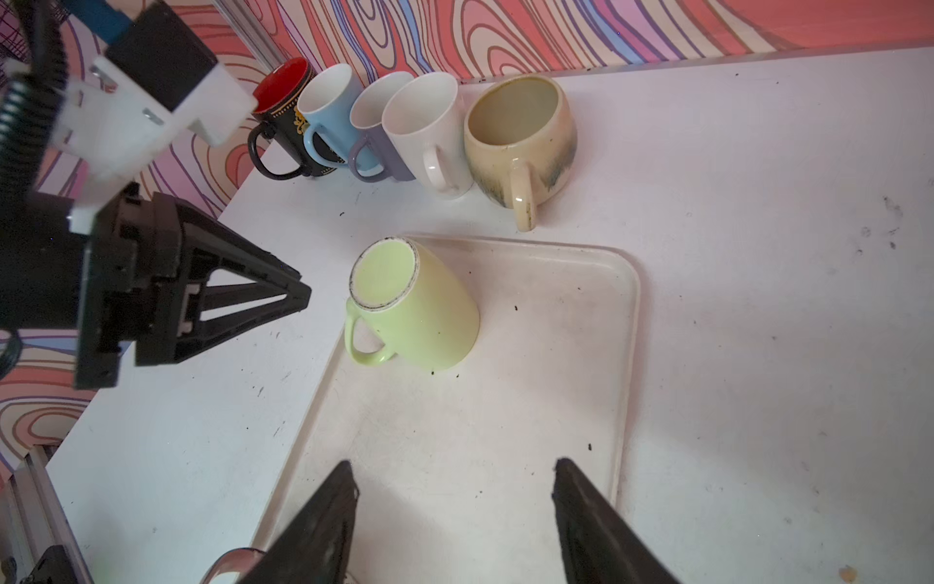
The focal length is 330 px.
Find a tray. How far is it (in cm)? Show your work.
Pixel: (452, 441)
Edges: (314, 397), (623, 431)
Size in pixels = √((623 − 314)² + (431 − 397)²) = 311 px
Real size ≈ 27.7 cm
Distance from the camera = focal length × real size / size in pixels = 330 × 27.7 / 311 = 29.4 cm
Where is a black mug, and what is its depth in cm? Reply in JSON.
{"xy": [283, 124], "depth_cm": 44.4}
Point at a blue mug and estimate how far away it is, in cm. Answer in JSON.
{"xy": [332, 90], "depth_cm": 42.3}
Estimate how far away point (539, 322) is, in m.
0.282
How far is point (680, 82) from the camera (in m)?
0.339
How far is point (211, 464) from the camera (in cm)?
35.5
